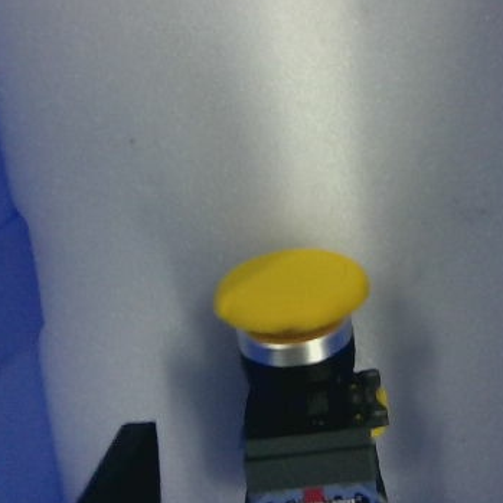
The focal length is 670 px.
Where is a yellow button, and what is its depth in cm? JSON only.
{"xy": [290, 288], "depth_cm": 16.6}
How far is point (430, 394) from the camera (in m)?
0.20
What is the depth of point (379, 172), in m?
0.18
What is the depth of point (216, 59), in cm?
17.3
